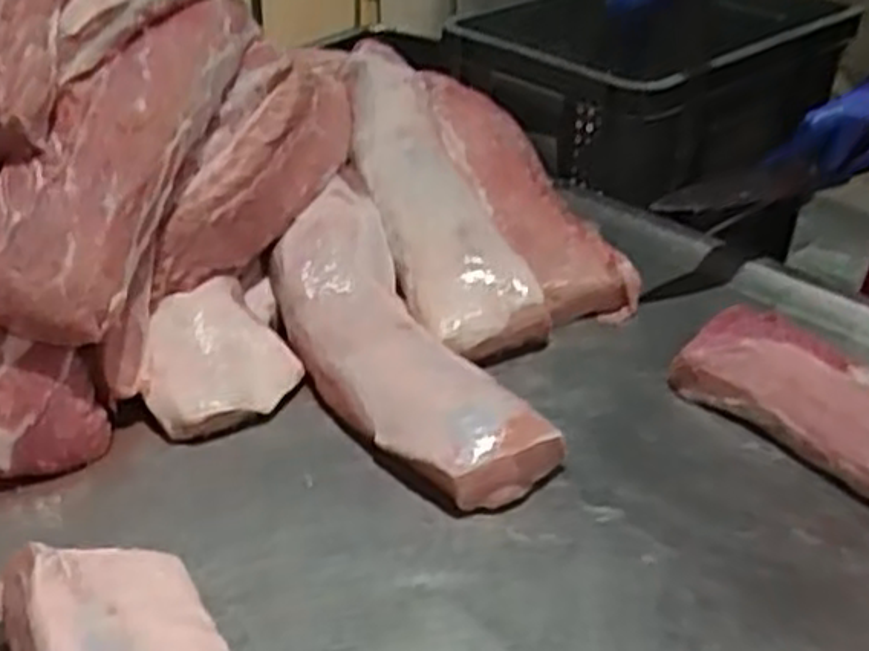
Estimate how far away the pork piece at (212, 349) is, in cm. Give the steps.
Endpoints: (164, 298), (253, 417)
Physical span ≈ 14.1 cm
Span in pixels = sqrt((253 - 164)^2 + (417 - 298)^2) = 149 px
Focal length ≈ 1040 px
Distance from the camera = focal length * physical span / span in pixels = 1040 * 14.1 / 149 = 98.4 cm
